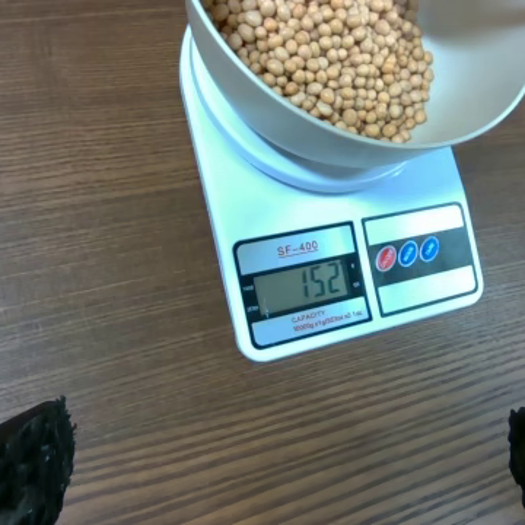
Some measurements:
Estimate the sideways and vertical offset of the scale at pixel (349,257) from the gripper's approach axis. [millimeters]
To line the gripper up with the scale at pixel (349,257) in its own frame, it should move 25 millimeters to the right and 38 millimeters down.
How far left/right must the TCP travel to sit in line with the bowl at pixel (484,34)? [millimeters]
It comes to 94 millimeters to the right.
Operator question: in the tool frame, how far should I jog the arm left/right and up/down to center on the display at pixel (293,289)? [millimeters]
Move 5 millimeters to the left and 48 millimeters down.
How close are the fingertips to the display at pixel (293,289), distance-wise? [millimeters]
Approximately 152 millimeters.
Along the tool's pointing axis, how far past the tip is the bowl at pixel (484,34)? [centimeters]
19.9 centimeters along the approach axis.
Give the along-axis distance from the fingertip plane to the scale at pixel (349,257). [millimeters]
Close to 162 millimeters.
